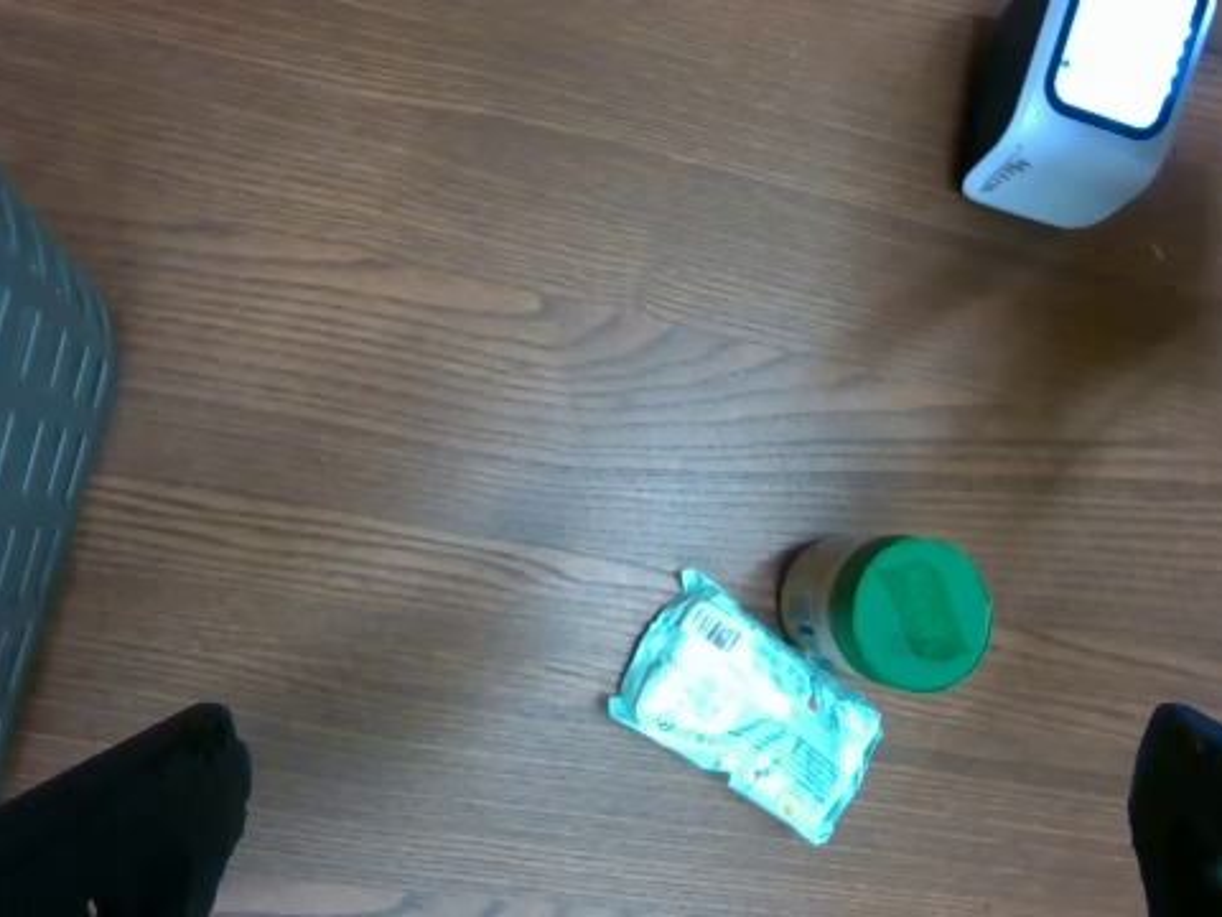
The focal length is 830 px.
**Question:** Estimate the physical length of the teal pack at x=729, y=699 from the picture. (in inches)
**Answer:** 4.7

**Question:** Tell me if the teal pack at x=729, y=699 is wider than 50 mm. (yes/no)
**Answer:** Yes

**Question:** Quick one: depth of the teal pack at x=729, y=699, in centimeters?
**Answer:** 38.4

